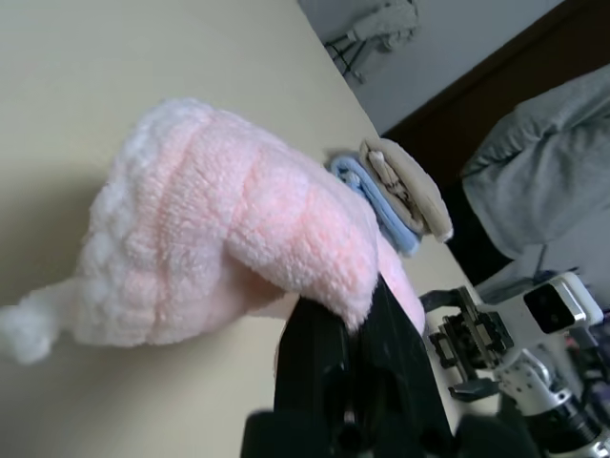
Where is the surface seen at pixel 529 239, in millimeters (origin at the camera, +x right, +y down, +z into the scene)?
(706, 25, 1177)

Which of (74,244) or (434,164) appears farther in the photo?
(434,164)

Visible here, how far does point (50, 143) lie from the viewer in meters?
0.227

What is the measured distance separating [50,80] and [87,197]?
9.3 cm

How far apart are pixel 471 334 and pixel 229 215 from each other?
0.404m

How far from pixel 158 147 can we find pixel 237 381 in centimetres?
18.8

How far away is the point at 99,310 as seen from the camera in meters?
0.091

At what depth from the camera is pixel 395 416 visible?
0.064 m

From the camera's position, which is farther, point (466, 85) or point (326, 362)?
point (466, 85)

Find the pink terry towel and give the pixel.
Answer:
(230, 239)

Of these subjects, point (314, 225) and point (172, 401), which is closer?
point (314, 225)

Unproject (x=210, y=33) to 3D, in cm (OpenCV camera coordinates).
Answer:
(-11.9, -24.8, 46.7)

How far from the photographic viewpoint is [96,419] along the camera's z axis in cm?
17.3

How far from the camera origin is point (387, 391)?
7.1cm

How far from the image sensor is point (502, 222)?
1.196 metres

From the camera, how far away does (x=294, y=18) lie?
0.800 m

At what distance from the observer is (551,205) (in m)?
1.107

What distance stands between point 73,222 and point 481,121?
72.89 inches
